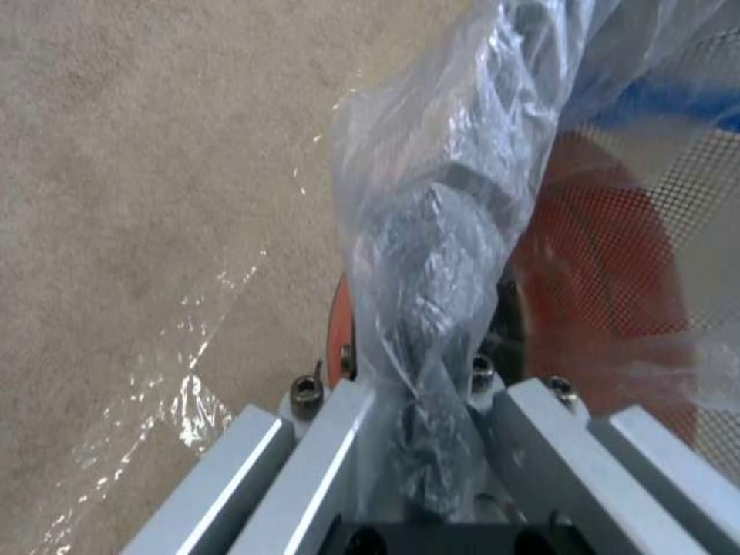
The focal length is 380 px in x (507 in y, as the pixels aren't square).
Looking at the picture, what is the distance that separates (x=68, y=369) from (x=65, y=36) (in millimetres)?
302

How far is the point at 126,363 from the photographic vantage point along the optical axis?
0.36 metres

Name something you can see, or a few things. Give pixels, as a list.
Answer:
- plastic liner (432, 253)

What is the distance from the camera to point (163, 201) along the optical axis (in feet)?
1.37

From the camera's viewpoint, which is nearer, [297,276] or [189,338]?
[189,338]

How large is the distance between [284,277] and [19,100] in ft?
1.04

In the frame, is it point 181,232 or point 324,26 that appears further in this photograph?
point 324,26

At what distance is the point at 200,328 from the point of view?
0.40 meters

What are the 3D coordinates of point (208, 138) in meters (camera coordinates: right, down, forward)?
(-0.194, -0.127, 0.455)

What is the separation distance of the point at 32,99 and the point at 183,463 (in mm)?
343

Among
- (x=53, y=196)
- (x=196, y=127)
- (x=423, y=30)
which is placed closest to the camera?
(x=53, y=196)

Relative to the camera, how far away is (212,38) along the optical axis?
50.1cm

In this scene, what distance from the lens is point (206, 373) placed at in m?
0.39

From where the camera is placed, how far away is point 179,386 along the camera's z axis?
374mm

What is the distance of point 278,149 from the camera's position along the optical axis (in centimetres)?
48.1

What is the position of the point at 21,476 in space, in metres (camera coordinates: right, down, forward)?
(-0.295, 0.127, 0.319)

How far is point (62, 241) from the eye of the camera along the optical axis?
37.7cm

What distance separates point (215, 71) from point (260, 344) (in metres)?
0.28
